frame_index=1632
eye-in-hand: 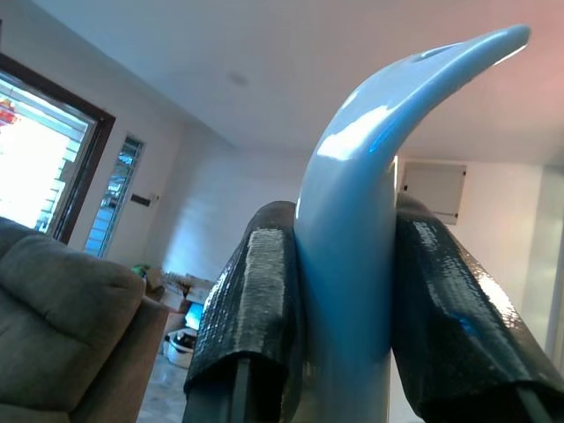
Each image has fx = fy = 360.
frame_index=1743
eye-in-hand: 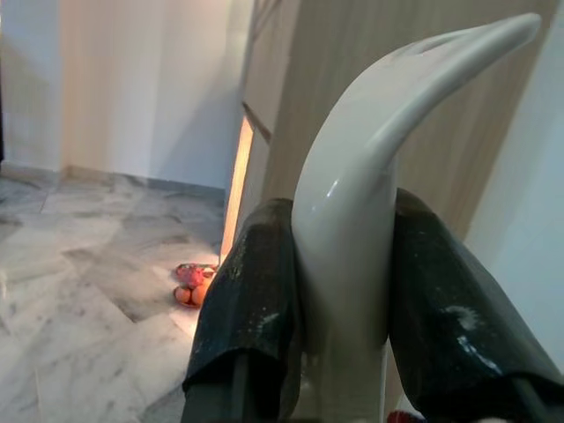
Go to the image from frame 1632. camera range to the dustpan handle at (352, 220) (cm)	7
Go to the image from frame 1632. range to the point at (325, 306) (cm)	7
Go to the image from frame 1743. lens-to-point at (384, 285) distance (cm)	7
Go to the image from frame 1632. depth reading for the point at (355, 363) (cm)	7
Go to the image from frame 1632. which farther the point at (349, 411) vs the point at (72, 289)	point at (72, 289)
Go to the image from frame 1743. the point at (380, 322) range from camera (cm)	7
